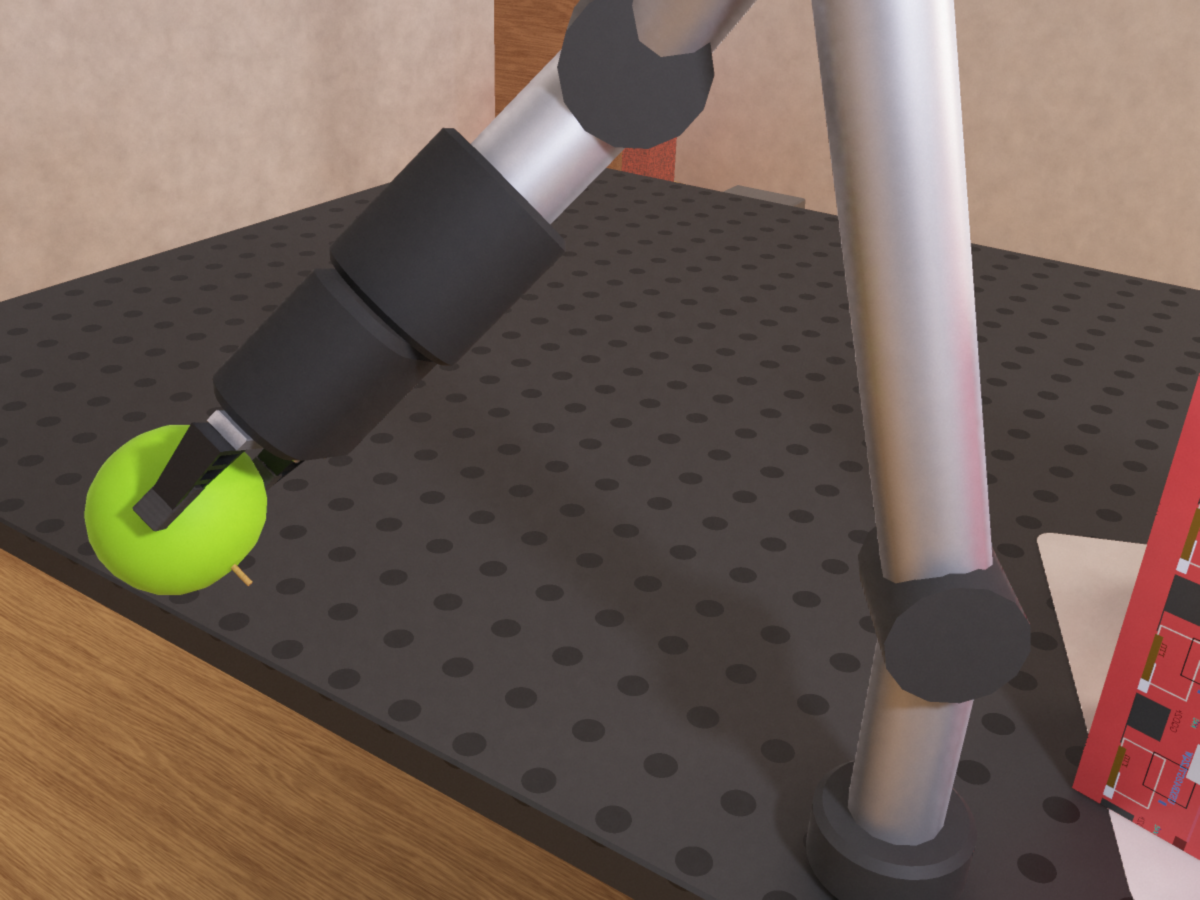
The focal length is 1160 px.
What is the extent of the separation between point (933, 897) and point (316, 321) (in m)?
0.366

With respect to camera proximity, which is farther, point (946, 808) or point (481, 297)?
point (946, 808)

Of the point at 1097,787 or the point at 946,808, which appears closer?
the point at 946,808

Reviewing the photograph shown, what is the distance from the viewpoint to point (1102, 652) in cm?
70.7

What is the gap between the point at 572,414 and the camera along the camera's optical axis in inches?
38.12

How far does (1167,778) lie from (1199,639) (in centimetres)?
8.1

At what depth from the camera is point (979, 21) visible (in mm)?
3351

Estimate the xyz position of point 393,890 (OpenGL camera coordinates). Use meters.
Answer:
(-0.255, -0.544, -1.430)

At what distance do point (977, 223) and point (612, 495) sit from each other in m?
3.029

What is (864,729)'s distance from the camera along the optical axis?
0.516 m

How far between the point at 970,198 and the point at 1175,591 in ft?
10.664

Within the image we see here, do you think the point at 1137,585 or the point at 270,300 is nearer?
the point at 1137,585

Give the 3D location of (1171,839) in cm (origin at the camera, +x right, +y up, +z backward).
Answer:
(28.2, -19.2, -57.2)

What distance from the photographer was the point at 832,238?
1.409 meters

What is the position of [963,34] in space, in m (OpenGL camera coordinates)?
(1.065, 1.217, -3.395)

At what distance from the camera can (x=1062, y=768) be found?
619mm

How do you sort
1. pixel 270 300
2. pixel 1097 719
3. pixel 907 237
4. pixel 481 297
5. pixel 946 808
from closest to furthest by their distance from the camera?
pixel 907 237 < pixel 481 297 < pixel 946 808 < pixel 1097 719 < pixel 270 300

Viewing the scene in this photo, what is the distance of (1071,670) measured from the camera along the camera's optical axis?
69.1 centimetres

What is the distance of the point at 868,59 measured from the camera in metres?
0.364

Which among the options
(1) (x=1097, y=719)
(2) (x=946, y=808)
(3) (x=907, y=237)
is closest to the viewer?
(3) (x=907, y=237)

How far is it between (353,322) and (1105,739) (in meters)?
0.424

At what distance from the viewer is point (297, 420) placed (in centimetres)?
42.5

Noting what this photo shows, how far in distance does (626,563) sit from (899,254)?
0.418 m
